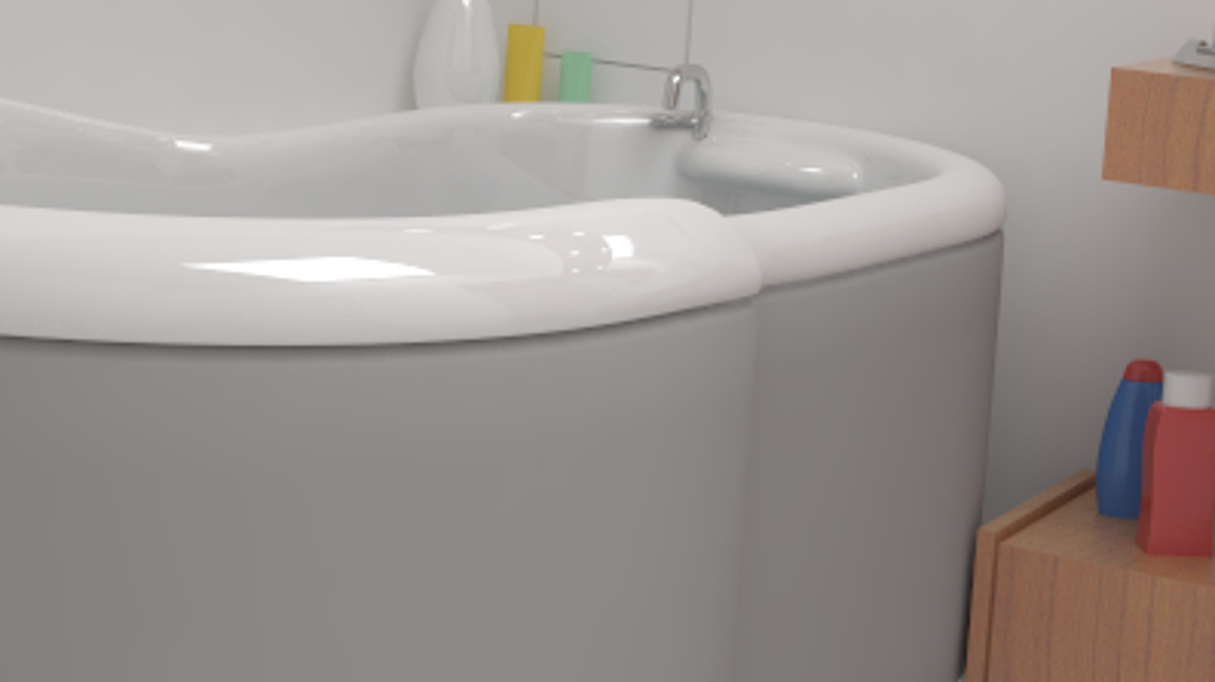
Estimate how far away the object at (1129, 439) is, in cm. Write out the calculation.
Endpoints: (1142, 358), (1110, 517)
True span: about 18.9 cm
Span in the image = sqrt((1142 - 1110)^2 + (517 - 358)^2) = 162 px
Focal length: about 2710 px
Depth = focal length * true span / span in the image = 2710 * 18.9 / 162 = 316.2 cm
